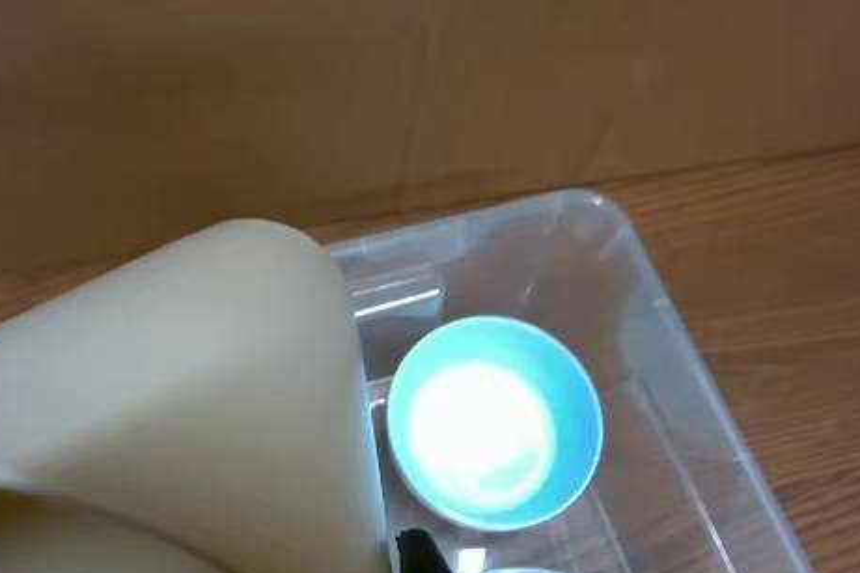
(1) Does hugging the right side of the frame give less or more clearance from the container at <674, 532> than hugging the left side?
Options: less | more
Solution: less
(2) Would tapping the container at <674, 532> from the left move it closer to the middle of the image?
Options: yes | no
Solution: no
